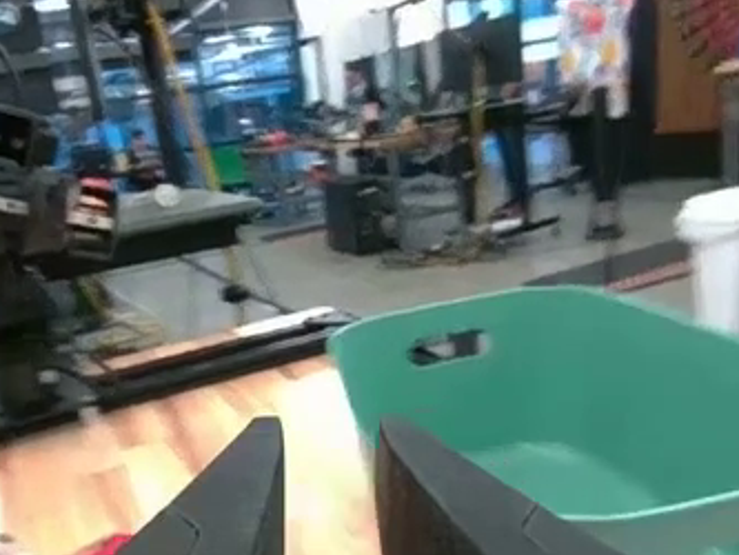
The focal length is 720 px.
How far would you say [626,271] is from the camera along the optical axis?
3825mm

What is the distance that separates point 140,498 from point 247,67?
5.00m

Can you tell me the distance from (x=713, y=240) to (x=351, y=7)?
3426 mm

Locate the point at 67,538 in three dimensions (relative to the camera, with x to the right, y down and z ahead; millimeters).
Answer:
(-210, 181, 467)

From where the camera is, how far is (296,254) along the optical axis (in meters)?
5.19

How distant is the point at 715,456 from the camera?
1.301 feet

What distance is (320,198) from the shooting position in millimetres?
5229

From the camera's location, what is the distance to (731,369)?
0.39 metres

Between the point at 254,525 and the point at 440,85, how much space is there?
4.87m

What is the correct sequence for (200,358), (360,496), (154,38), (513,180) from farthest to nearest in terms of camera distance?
(513,180) > (154,38) > (200,358) > (360,496)

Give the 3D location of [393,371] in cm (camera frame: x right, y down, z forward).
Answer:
(1.5, 6.4, 49.2)

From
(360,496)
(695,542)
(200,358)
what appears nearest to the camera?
(695,542)

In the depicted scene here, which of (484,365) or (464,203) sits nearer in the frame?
(484,365)

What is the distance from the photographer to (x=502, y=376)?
0.52 m

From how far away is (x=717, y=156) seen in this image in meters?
5.44

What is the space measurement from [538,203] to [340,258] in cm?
148.4

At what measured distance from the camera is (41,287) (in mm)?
651

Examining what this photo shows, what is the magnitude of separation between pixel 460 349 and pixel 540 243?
4.23 m

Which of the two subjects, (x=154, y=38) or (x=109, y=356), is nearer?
(x=109, y=356)

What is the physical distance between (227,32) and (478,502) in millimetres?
5458

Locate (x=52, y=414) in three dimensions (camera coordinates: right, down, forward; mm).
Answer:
(-307, 132, 655)

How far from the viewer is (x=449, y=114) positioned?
15.583 ft

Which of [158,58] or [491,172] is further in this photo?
[491,172]
